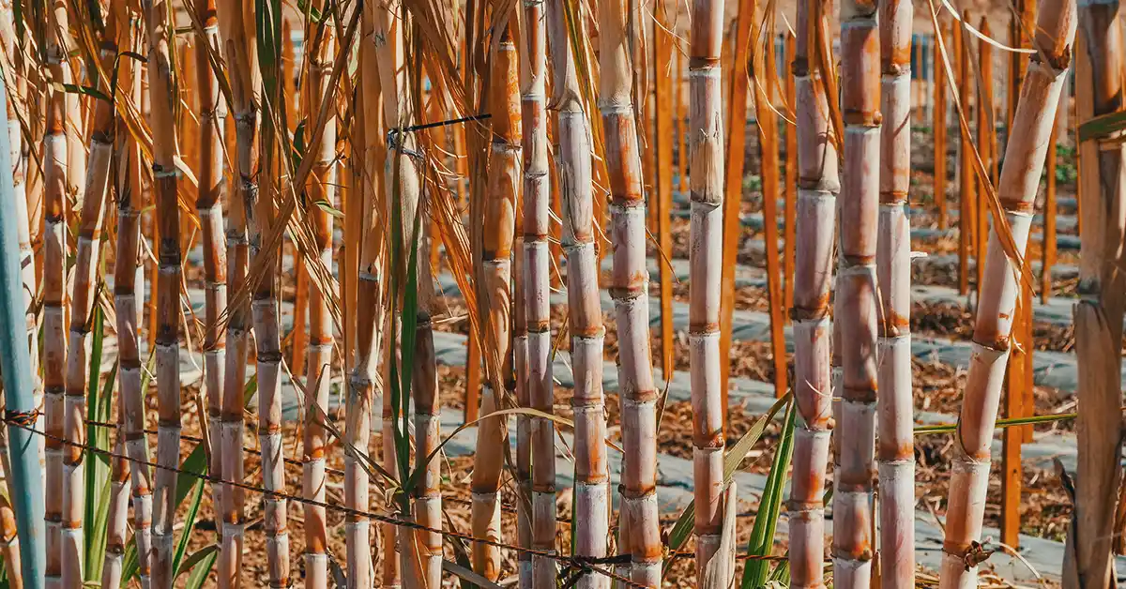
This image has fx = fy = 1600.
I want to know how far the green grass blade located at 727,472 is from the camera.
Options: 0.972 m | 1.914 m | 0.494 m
1.914 m
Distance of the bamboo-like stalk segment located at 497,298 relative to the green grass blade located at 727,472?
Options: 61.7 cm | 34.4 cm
34.4 cm
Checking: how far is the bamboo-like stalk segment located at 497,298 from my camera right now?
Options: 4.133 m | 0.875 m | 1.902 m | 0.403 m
1.902 m
